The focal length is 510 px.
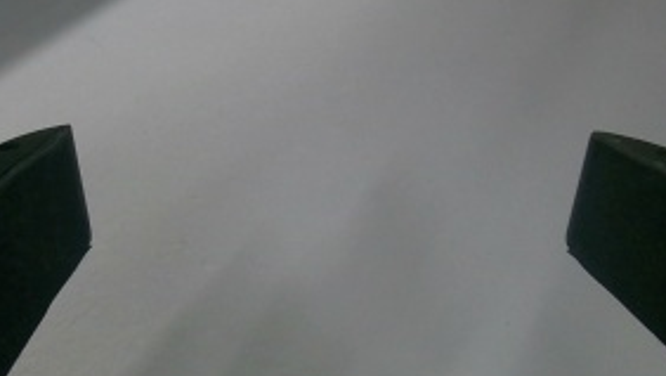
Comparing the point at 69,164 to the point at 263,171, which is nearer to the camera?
the point at 69,164

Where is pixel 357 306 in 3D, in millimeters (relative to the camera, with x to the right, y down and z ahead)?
(6, 32, 142)

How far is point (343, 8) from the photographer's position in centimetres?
20.5

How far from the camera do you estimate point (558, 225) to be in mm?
163

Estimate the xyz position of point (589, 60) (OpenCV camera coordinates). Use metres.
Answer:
(0.099, -0.050, 0.204)

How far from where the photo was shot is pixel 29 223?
75 millimetres

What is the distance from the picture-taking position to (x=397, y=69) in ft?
0.622

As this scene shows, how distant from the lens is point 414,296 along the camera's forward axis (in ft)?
0.476

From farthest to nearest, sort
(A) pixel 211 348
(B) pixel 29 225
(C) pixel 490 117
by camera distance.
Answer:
(C) pixel 490 117
(A) pixel 211 348
(B) pixel 29 225

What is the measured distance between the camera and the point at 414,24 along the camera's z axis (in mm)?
203

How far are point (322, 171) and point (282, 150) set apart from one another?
0.049ft

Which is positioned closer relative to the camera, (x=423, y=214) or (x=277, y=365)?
(x=277, y=365)

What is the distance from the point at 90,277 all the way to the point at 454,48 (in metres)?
0.151

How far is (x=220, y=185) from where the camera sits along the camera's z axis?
156 millimetres

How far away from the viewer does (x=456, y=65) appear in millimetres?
194

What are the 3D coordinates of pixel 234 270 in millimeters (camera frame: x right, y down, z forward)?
(-27, 23, 142)

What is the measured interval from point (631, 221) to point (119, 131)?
0.466ft

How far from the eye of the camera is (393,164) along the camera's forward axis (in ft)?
0.550

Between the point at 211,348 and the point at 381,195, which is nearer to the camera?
the point at 211,348

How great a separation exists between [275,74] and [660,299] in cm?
13.7

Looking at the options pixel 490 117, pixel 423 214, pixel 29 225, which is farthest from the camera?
pixel 490 117

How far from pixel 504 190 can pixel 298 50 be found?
0.087 m

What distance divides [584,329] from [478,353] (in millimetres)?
32
